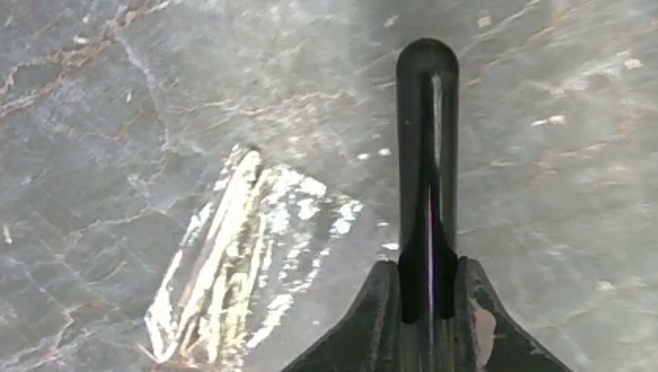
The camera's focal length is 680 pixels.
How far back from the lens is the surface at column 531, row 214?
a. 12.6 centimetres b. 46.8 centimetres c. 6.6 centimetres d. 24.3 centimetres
d. 24.3 centimetres
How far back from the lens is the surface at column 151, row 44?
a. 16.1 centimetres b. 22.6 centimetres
b. 22.6 centimetres
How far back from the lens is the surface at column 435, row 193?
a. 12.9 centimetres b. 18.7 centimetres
a. 12.9 centimetres
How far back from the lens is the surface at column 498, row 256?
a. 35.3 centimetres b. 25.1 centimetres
b. 25.1 centimetres
